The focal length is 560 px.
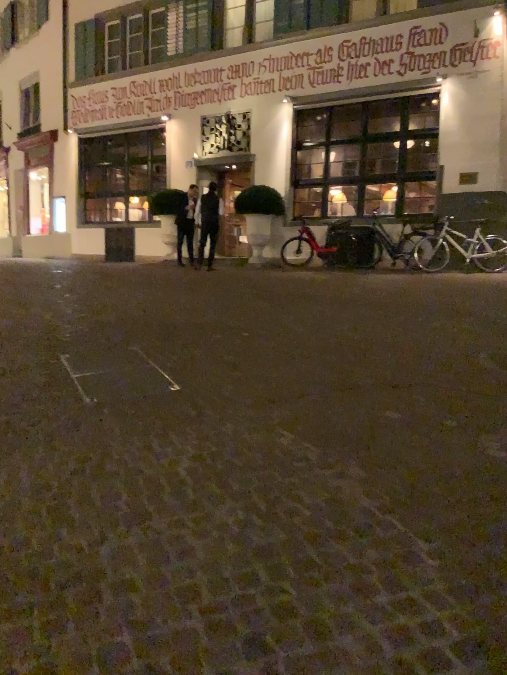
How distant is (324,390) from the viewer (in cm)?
398

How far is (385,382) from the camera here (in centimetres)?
414

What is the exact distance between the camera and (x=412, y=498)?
2537 mm

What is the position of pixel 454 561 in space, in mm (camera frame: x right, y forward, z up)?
(753, 2100, -866)

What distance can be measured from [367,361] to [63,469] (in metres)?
2.68

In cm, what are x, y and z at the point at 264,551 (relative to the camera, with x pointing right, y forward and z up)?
(4, 216, -85)

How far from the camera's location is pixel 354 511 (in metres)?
2.44

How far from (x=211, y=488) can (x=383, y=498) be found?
2.58 feet

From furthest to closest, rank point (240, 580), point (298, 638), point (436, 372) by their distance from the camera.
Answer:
1. point (436, 372)
2. point (240, 580)
3. point (298, 638)

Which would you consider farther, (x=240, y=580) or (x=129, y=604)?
(x=240, y=580)

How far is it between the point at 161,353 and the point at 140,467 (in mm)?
2129

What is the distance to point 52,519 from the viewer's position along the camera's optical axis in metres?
2.35

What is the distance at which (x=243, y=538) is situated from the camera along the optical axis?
7.34ft

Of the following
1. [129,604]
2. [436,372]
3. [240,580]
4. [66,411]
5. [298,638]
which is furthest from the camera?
[436,372]

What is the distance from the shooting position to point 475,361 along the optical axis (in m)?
4.53

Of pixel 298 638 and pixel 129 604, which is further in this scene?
pixel 129 604

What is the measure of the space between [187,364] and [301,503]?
2.28 m

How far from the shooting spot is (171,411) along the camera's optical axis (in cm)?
357

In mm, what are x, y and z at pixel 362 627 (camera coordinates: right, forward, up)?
(345, 1776, -941)

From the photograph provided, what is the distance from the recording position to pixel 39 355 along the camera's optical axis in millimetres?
4723

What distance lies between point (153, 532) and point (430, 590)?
1.07 metres

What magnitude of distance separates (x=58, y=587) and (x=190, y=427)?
145cm

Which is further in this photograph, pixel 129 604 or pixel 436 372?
pixel 436 372
